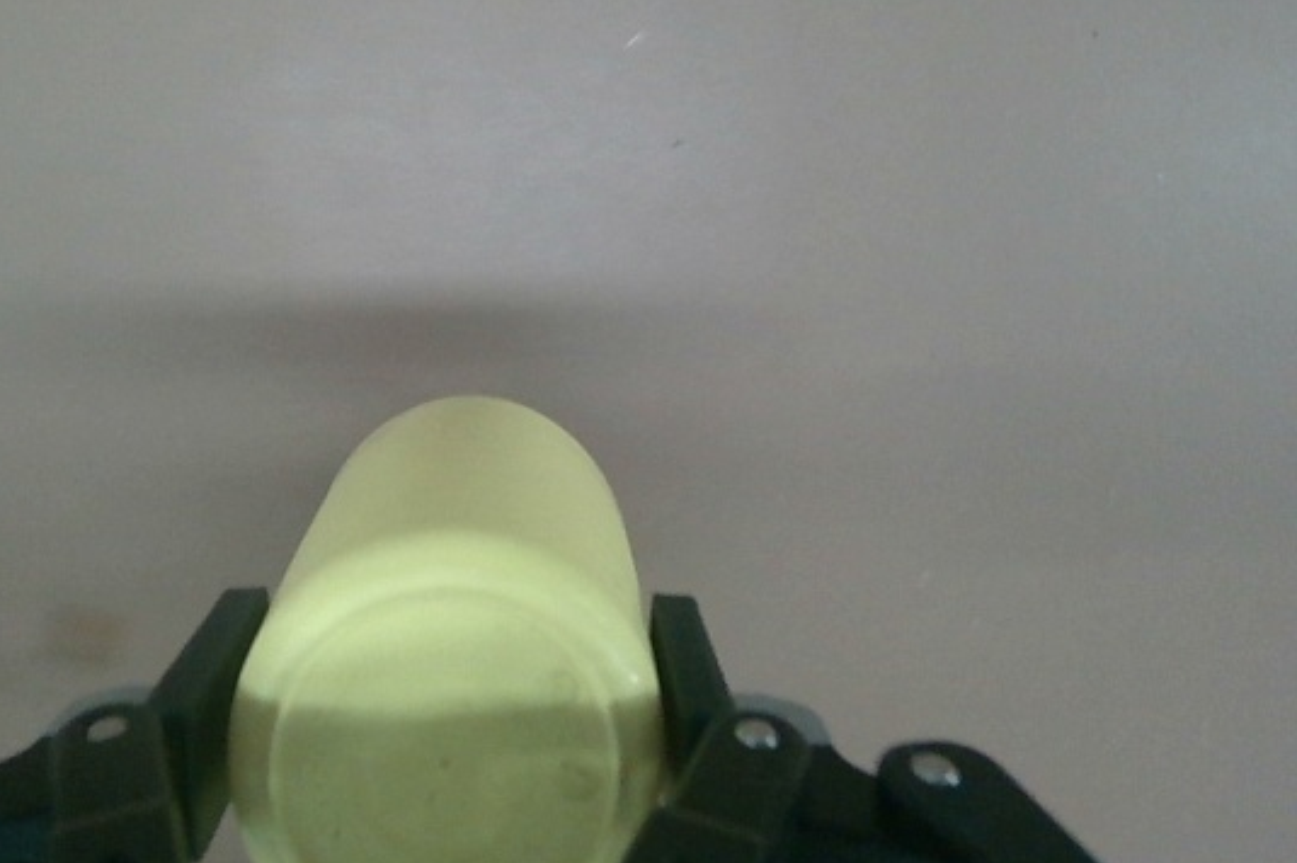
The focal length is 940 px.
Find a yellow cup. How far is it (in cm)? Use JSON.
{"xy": [449, 709], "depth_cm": 11.5}
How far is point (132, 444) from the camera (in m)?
0.370
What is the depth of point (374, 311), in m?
0.373
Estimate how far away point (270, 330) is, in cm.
37.1
